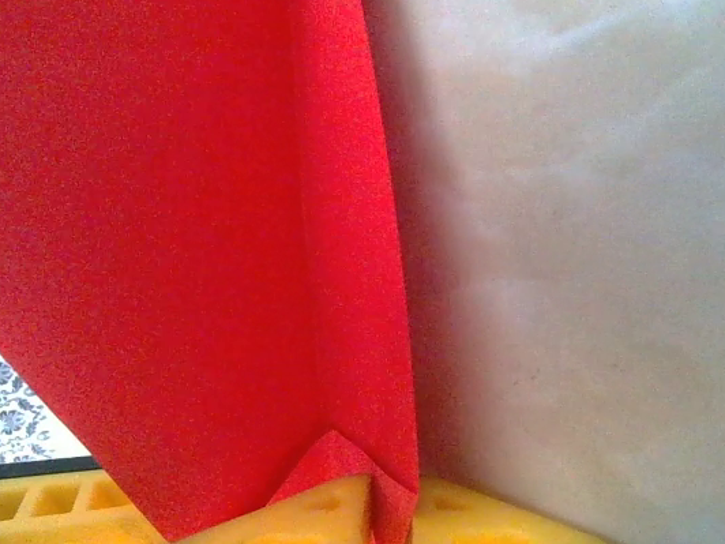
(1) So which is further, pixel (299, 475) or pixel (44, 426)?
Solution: pixel (44, 426)
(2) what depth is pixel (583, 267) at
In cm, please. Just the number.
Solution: 6.1
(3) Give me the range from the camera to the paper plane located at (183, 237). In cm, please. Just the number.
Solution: 9.1
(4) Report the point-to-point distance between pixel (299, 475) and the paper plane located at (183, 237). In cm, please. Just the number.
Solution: 5.3
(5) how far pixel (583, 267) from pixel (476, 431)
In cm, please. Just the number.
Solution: 3.4
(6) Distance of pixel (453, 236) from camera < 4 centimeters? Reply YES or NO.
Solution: NO
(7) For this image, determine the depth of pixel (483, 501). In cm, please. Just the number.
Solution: 7.6
